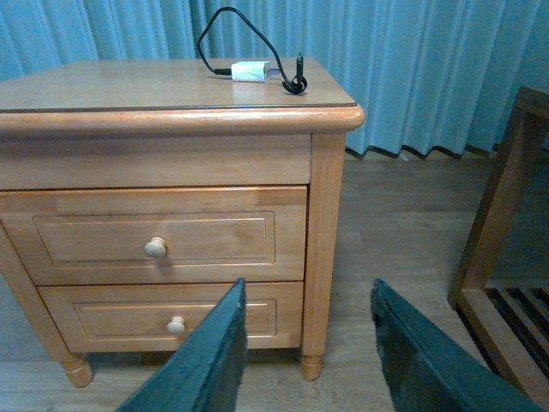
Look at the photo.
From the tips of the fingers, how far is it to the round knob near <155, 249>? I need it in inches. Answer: 13.8 inches.
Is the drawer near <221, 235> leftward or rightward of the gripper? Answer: I'd say left.
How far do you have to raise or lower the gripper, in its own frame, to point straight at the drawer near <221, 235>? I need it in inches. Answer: It's 6.8 inches down in the gripper's frame.
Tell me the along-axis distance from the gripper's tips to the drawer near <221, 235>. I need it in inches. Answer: 11.1 inches from the fingertips.
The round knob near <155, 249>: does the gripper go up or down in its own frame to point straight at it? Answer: Move the gripper down.
